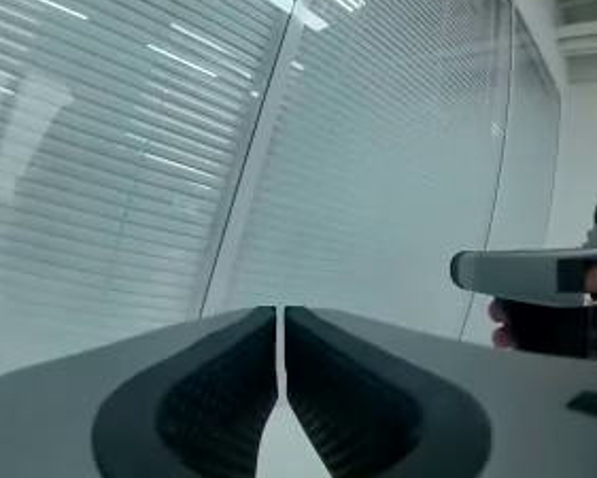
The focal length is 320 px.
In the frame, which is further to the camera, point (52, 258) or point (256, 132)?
point (256, 132)

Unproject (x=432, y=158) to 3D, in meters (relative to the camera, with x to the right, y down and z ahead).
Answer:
(0.401, -0.225, 0.901)

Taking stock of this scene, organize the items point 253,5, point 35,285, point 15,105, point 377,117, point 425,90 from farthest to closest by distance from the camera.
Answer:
point 425,90, point 377,117, point 253,5, point 35,285, point 15,105

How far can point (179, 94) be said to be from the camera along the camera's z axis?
452 mm

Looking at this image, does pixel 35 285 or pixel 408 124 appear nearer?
pixel 35 285

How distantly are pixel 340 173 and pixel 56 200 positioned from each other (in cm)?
54.7

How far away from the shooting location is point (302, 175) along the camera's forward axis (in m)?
0.634

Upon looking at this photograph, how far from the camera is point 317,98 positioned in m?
0.609

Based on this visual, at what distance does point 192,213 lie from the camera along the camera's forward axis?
52.6 cm

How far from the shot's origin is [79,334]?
463 millimetres

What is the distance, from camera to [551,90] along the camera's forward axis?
1678mm

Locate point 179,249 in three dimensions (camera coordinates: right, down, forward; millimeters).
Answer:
(-200, 23, 529)

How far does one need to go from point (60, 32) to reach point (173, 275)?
0.424m

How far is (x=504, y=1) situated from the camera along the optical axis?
1.108 meters

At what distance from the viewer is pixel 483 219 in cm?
121.4

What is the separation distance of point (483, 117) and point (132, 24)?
1.198 metres

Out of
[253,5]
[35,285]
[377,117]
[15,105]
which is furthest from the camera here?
[377,117]

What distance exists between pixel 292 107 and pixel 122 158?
32.7 cm

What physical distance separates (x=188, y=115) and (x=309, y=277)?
422 mm

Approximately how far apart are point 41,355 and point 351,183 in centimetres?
68.3

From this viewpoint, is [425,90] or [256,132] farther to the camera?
[425,90]

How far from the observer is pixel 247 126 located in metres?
0.536

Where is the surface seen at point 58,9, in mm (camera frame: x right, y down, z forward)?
(-344, -307, 303)
